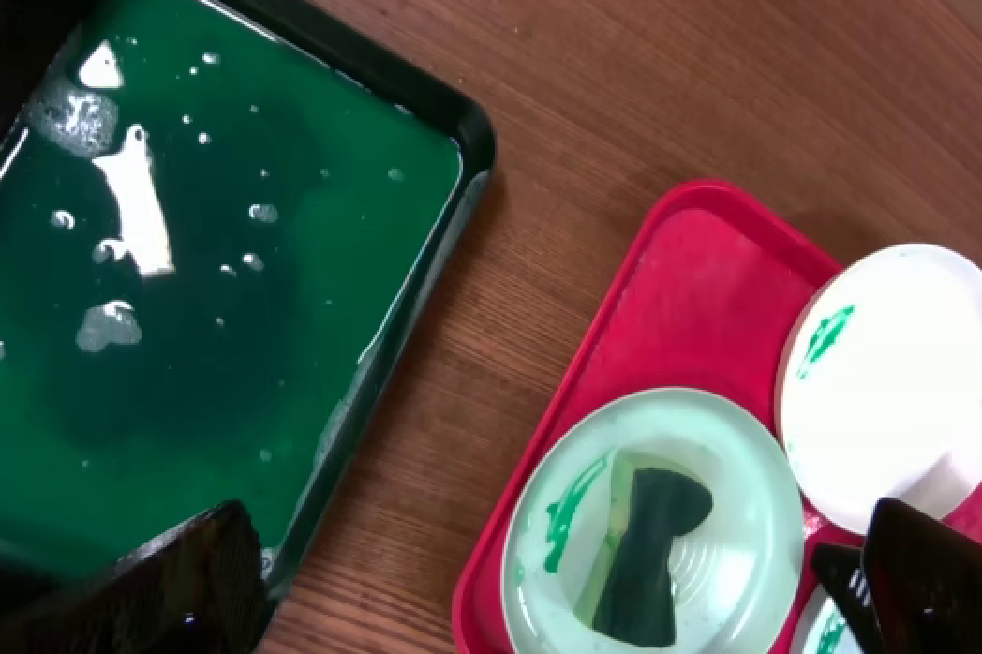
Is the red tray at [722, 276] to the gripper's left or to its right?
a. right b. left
a
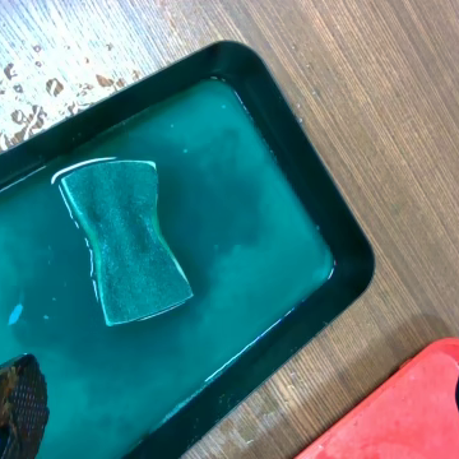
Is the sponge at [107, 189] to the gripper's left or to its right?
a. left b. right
a
